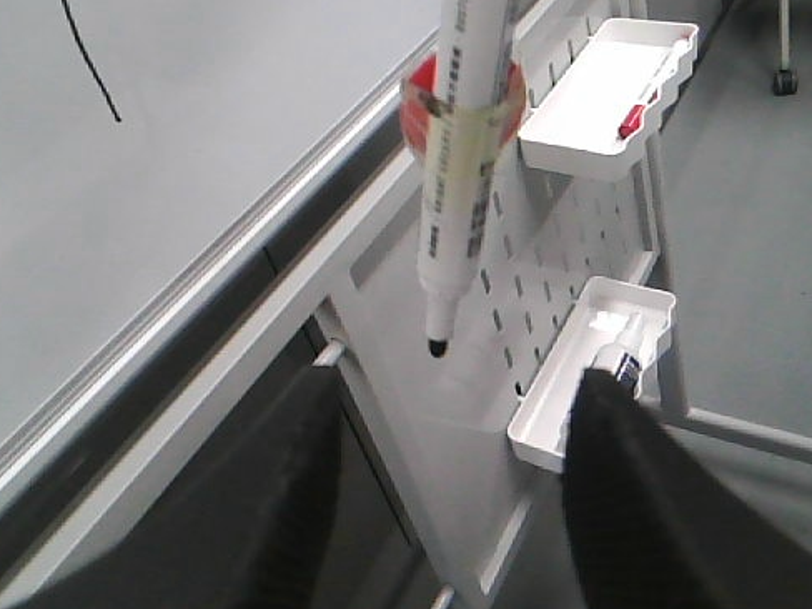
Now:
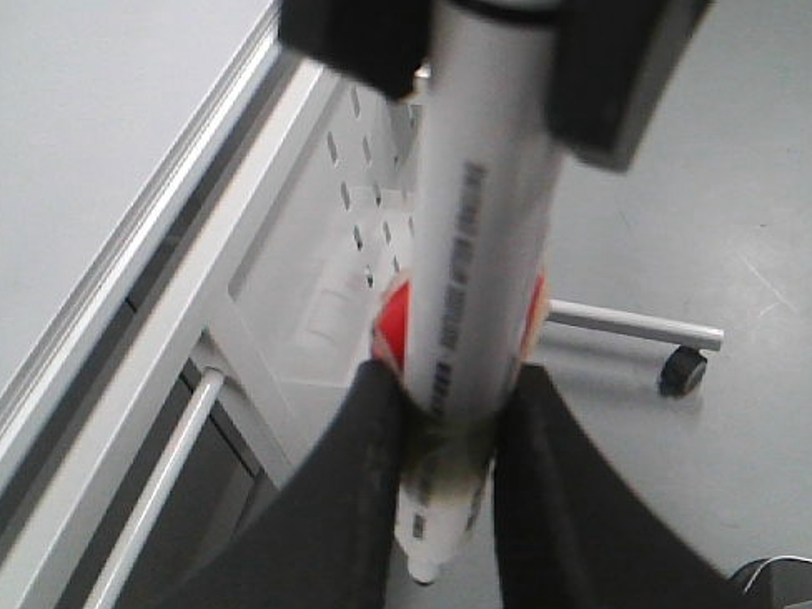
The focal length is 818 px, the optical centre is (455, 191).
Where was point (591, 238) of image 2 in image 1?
[777, 362]
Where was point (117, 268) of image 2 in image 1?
[259, 224]
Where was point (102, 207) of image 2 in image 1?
[253, 176]
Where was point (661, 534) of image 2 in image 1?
on the gripper
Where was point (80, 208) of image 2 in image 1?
[237, 172]
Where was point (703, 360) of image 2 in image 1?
out of view
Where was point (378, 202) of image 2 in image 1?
[511, 255]
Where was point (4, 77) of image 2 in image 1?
[194, 67]
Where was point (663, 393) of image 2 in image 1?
out of view
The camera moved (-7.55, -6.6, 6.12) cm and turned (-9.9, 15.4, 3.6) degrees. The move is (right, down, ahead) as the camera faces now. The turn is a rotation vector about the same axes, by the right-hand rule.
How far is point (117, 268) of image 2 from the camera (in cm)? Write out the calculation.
Match in image 1: (259, 224)
Lens distortion: small
Without the rotation = (259, 224) rotated by (9.9, -15.4, -3.6) degrees = (-1, 98)
Parallax in y = 98 - 268 = -170 px
Pixels from centre = 98 - 191 = -93 px
Depth = (focal length * move down - pixels from centre * move ahead) / parallax = (818 * (-6.6) - (-93) * 6.12) / (-170) = (-5398.8 - (-569.16)) / (-170) = -4829.64 / (-170) = 28.4 cm
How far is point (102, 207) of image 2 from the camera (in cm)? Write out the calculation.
Match in image 1: (253, 176)
Lens distortion: small
Without the rotation = (253, 176) rotated by (9.9, -15.4, -3.6) degrees = (-16, 44)
Parallax in y = 44 - 207 = -163 px
Pixels from centre = 44 - 191 = -147 px
Depth = (focal length * move down - pixels from centre * move ahead) / parallax = (818 * (-6.6) - (-147) * 6.12) / (-163) = (-5398.8 - (-899.64)) / (-163) = -4499.16 / (-163) = 27.6 cm
